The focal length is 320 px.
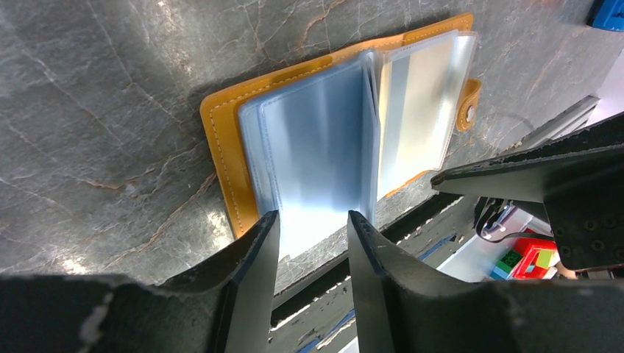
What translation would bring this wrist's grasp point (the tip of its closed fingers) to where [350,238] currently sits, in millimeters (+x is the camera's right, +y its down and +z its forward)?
(16, 7, -18)

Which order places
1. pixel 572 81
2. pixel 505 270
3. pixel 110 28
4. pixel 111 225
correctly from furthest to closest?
1. pixel 505 270
2. pixel 572 81
3. pixel 111 225
4. pixel 110 28

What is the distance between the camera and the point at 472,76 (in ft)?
0.736

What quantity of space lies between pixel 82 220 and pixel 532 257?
2.889ft

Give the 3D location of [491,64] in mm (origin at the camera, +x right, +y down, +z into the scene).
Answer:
(129, -84, 235)

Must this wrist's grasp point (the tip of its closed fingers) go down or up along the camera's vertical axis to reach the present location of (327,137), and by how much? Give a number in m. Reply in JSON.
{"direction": "up", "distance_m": 0.037}

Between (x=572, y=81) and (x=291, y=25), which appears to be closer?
(x=291, y=25)

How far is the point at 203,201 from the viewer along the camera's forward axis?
131mm

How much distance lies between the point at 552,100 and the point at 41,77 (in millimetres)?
478

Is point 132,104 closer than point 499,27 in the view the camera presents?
Yes

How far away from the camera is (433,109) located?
0.191 meters

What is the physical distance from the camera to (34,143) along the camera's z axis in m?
0.086

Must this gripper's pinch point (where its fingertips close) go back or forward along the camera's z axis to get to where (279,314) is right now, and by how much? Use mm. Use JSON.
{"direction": "forward", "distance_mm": 71}

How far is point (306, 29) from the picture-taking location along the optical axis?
12.2 centimetres

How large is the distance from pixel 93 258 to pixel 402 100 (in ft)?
0.501

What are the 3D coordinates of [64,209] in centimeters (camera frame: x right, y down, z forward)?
(-7.9, 1.0, 9.9)

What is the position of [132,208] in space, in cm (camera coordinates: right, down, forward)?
(-6.6, 1.1, 11.2)

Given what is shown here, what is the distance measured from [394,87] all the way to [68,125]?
0.432ft

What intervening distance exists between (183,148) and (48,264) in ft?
0.187

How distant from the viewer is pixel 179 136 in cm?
11.1

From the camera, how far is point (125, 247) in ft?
0.388

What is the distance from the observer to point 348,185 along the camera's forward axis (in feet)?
0.570

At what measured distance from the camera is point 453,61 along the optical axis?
0.581ft

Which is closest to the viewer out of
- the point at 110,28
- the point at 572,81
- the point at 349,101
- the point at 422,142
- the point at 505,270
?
the point at 110,28

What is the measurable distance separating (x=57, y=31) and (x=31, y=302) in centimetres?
7.6

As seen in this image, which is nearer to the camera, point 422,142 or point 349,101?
point 349,101

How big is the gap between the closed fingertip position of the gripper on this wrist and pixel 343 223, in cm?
4.7
